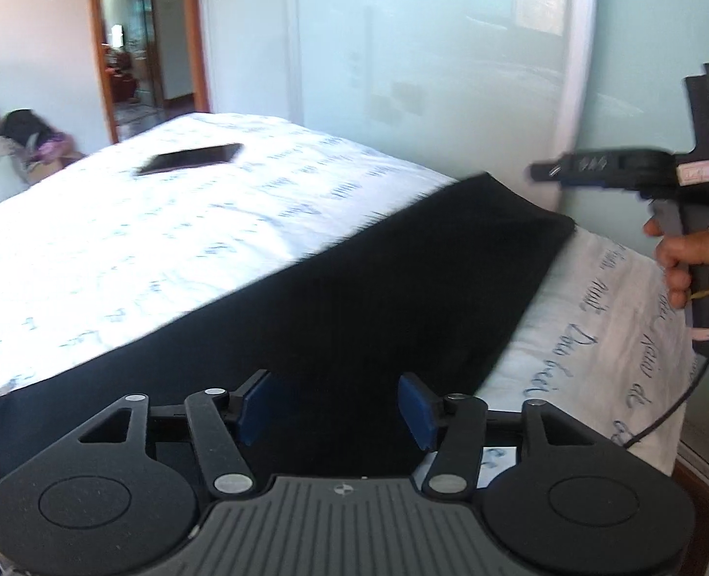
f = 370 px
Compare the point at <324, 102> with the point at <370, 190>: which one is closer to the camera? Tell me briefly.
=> That would be the point at <370, 190>.
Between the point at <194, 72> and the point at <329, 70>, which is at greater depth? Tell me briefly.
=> The point at <194, 72> is the farther one.
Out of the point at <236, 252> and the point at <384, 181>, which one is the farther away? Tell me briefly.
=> The point at <384, 181> is farther.
